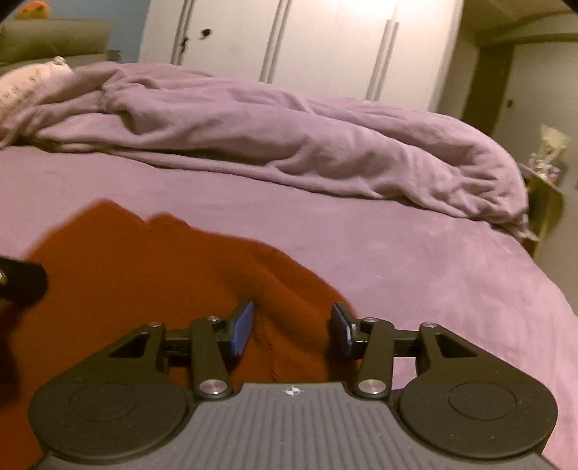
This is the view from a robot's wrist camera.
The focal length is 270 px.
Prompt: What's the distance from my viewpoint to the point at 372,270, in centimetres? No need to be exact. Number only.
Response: 27

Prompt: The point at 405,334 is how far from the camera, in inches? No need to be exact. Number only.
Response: 4

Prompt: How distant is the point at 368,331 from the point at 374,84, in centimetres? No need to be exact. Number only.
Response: 207

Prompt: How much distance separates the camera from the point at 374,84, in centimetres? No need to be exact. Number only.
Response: 168

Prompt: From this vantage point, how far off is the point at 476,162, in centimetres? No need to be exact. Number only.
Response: 49

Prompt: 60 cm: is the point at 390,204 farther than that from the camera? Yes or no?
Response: no

